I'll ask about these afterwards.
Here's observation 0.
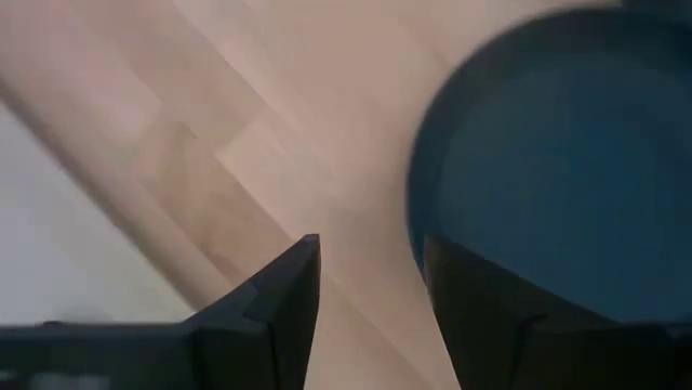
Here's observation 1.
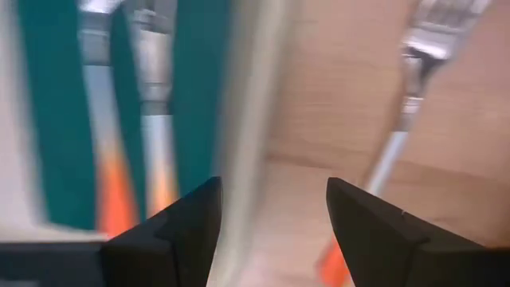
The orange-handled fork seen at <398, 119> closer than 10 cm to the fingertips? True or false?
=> True
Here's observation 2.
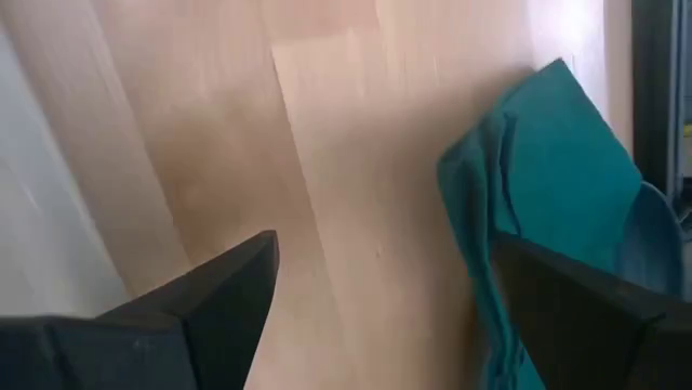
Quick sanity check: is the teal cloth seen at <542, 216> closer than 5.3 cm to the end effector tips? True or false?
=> False
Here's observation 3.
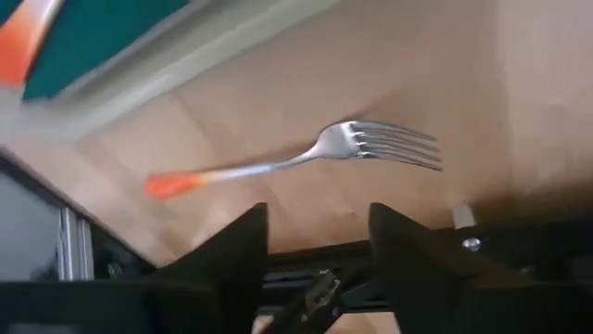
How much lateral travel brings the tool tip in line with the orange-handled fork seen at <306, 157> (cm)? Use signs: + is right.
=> -0.4
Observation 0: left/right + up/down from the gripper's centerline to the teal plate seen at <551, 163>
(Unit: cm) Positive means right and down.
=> [11.0, -0.1]
